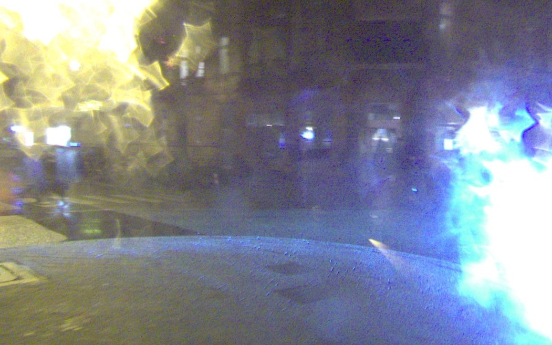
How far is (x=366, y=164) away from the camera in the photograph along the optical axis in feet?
65.1

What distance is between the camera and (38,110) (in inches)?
2295

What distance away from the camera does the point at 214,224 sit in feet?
31.6

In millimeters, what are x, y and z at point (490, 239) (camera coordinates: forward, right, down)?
(8510, 3490, 1038)

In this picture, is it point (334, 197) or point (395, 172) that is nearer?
point (334, 197)

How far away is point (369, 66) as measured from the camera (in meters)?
20.4

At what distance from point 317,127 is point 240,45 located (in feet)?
19.8

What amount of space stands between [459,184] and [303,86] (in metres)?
9.36

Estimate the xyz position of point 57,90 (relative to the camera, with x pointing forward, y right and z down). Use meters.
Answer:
(52.30, -22.30, -8.11)

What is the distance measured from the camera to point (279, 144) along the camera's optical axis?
2438cm

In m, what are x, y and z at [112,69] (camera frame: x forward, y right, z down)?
(40.51, -12.94, -7.82)

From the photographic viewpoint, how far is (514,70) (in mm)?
25262

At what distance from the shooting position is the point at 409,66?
20256 mm

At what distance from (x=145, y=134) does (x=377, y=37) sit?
20.9 metres

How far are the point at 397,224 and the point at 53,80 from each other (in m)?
51.2

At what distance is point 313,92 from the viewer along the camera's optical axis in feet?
72.3

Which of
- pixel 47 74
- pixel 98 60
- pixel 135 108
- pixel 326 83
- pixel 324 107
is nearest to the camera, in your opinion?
pixel 326 83

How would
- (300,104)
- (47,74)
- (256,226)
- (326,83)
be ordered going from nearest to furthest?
(256,226) < (326,83) < (300,104) < (47,74)

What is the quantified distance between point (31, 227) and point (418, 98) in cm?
1544

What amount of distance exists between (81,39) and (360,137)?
34597 millimetres

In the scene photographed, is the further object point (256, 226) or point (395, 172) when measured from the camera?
point (395, 172)

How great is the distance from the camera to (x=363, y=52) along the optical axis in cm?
1969

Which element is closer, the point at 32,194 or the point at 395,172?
the point at 32,194
